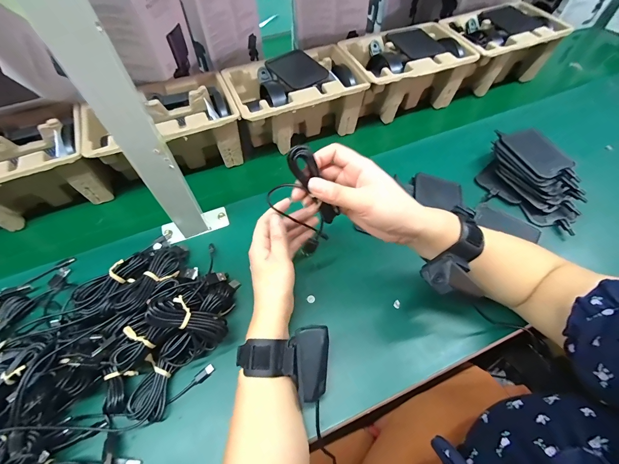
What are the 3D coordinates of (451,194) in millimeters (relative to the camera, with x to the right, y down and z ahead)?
(233, -62, 483)

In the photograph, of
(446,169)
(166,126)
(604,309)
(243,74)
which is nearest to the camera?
(604,309)

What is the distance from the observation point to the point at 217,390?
36.8 centimetres

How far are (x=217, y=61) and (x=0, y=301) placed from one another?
523 mm

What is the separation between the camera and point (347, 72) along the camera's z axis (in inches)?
20.62

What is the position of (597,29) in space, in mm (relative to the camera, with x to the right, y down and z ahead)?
(785, -551, 800)

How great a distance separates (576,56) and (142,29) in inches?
43.48

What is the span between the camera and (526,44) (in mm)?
559

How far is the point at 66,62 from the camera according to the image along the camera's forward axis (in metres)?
0.232

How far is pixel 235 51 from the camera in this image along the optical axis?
23.79 inches

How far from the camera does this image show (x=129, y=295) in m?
0.333

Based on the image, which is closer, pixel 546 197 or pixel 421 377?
pixel 421 377

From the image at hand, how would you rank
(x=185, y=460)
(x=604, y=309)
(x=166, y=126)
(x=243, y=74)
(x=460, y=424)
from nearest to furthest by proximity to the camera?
(x=604, y=309)
(x=185, y=460)
(x=460, y=424)
(x=166, y=126)
(x=243, y=74)

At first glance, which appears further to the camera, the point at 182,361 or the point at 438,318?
the point at 438,318

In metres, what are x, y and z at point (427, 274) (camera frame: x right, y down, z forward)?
(0.120, 0.043, 0.298)

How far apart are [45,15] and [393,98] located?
1.593 feet

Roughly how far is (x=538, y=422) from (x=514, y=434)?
20 mm

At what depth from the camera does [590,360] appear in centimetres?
23.4

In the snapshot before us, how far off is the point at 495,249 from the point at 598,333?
0.120 m

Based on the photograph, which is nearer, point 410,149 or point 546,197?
point 546,197

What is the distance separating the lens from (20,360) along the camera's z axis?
311 millimetres

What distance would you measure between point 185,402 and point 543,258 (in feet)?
1.467

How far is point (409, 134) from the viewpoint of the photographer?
0.604 metres
